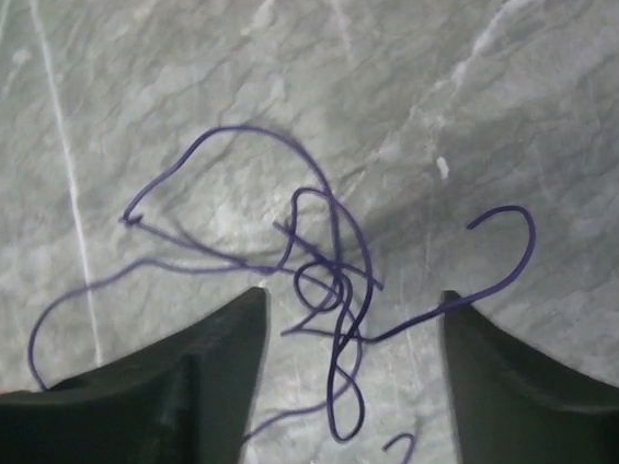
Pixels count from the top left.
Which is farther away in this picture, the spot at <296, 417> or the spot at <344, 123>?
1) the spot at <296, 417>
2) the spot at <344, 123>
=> 1)
